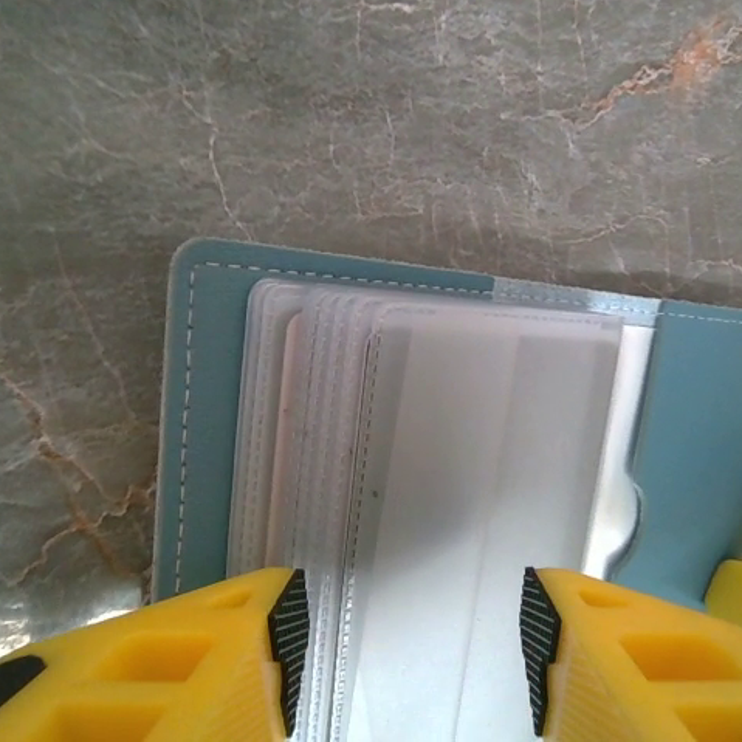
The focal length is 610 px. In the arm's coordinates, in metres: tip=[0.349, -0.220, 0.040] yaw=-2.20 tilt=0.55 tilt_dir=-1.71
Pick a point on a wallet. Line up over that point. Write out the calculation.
Wallet: at (411, 432)
Going straight down, the gripper lands at: (367, 549)
Gap right in the image ≈ 0.009 m
Gap up in the image ≈ 0.020 m
Image right, in the arm's axes = (cos(yaw), sin(yaw)) = (cos(-2.20), sin(-2.20)) = (-0.589, -0.808)
Image up, in the arm's axes = (-sin(yaw), cos(yaw)) = (0.808, -0.589)
Move = gap right × image right + gap up × image up = 0.009 × (-0.589, -0.808) + 0.020 × (0.808, -0.589) = (0.011, -0.019) m
New position = tip + move = (0.349, -0.220) + (0.011, -0.019) = (0.360, -0.239) m
Distance to move = √(0.011² + (-0.019)²) = 0.022 m
Already lined up (within 0.02 m)? 0.022 ≥ 0.02, so no
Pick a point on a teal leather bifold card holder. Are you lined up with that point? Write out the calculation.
Teal leather bifold card holder: at (721, 384)
Going straight down, the gripper lands at: (367, 549)
Gap right in the image ≈ 0.092 m
Gap up in the image ≈ 0.019 m
Image right, in the arm's axes = (cos(yaw), sin(yaw)) = (cos(-2.20), sin(-2.20)) = (-0.589, -0.808)
Image up, in the arm's axes = (-sin(yaw), cos(yaw)) = (0.808, -0.589)
Move = gap right × image right + gap up × image up = 0.092 × (-0.589, -0.808) + 0.019 × (0.808, -0.589) = (-0.039, -0.086) m
New position = tip + move = (0.349, -0.220) + (-0.039, -0.086) = (0.310, -0.306) m
Distance to move = √((-0.039)² + (-0.086)²) = 0.094 m
Lined up (within 0.02 m)? 0.094 ≥ 0.02, so no
